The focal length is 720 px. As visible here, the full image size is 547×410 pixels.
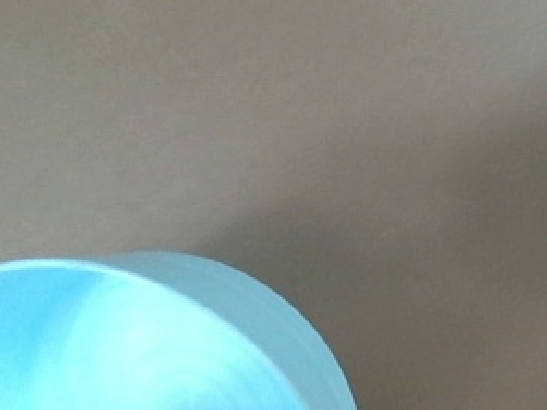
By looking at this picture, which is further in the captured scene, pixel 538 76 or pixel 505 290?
pixel 505 290

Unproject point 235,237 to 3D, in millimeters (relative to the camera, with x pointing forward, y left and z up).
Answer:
(366, 18, -17)

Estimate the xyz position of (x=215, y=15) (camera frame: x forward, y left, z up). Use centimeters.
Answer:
(34.7, 2.5, 8.7)

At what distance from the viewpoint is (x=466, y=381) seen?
342 millimetres

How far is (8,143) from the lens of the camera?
0.40 meters

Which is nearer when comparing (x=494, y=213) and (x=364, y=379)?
(x=494, y=213)

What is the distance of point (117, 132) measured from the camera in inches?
14.78

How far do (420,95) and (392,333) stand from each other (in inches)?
4.62

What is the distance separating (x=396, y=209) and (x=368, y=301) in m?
0.05

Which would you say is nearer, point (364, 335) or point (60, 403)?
point (60, 403)

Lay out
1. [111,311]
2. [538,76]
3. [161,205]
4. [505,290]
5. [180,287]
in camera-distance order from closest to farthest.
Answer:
[180,287], [111,311], [538,76], [505,290], [161,205]

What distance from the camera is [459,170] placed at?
1.062 feet

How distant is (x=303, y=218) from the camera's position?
353 mm

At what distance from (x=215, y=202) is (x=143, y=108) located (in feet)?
0.19

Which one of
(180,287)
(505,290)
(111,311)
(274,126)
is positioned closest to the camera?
(180,287)

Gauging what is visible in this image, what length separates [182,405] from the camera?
7.92 inches

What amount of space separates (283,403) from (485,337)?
6.88 inches

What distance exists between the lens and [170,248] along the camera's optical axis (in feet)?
1.24

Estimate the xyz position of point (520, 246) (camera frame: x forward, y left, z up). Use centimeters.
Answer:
(32.1, -11.5, -1.9)

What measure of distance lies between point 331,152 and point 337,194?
2.1 centimetres

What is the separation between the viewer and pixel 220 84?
1.158 ft

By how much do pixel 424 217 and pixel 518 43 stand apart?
0.293ft

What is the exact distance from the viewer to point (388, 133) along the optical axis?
1.086 feet
